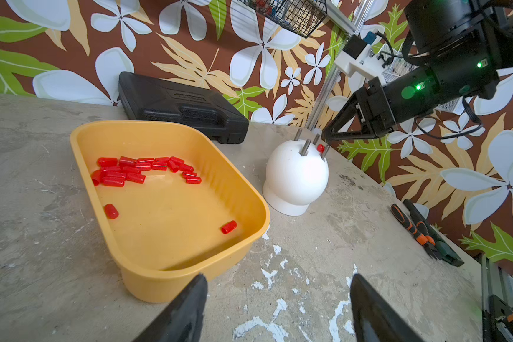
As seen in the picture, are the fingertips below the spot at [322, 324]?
no
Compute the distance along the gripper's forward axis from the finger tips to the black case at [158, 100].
around 13.2 inches
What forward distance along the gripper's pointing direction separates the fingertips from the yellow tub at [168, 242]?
around 4.5 inches
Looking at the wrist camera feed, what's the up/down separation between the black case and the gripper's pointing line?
1.4 inches up
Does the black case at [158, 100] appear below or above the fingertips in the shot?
above
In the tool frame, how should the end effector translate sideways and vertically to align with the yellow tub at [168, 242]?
5.3 inches left and 3.5 inches down
